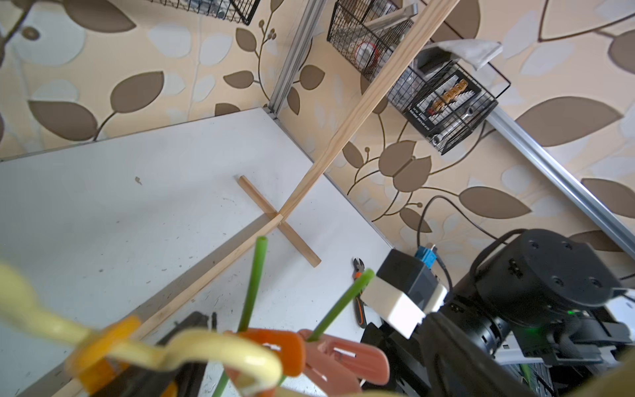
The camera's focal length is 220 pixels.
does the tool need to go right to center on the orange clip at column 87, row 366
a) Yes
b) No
b
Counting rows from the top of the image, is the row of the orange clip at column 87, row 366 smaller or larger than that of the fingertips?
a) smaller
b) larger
b
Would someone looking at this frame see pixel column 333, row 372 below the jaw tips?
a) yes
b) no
a
